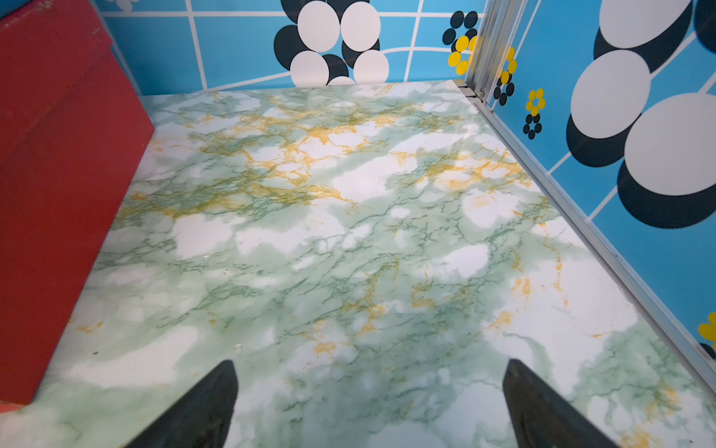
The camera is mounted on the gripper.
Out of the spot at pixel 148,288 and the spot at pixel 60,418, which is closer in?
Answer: spot at pixel 60,418
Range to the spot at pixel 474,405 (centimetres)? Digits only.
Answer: 15.7
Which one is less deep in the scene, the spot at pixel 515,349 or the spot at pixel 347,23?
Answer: spot at pixel 515,349
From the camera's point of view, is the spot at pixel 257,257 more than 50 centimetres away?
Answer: No.
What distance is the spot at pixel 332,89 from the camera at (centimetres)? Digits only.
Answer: 37.6
